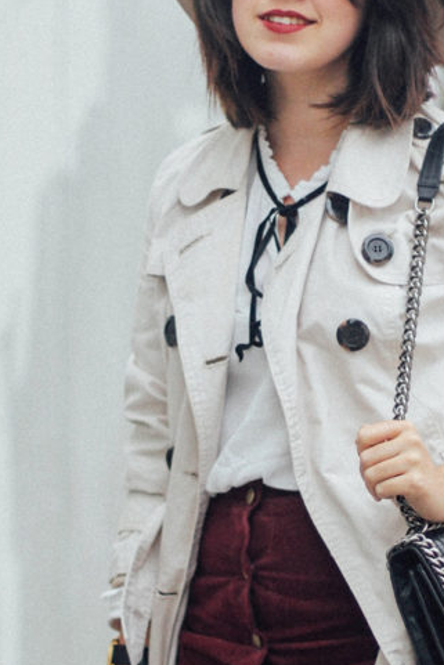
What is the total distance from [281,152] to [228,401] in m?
0.35

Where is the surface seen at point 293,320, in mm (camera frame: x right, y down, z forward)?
(87, -15, 2442)

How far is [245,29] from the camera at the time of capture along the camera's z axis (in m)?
2.58

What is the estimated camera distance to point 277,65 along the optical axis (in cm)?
254

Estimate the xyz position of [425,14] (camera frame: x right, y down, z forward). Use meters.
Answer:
(0.26, -0.41, 2.60)

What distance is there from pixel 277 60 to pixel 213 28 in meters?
0.22

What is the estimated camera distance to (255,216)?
2613 mm

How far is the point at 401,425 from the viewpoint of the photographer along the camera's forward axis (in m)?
2.28

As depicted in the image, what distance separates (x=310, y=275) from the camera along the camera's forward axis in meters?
2.48

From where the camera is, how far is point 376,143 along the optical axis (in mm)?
2528

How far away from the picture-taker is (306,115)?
2.65 metres

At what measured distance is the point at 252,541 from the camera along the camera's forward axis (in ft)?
8.11

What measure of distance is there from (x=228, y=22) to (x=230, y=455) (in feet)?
2.01

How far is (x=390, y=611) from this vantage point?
237 centimetres

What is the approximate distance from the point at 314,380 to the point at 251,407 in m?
0.11

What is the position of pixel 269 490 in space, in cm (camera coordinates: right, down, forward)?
(6, 19, 248)

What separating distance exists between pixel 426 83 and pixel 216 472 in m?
0.56
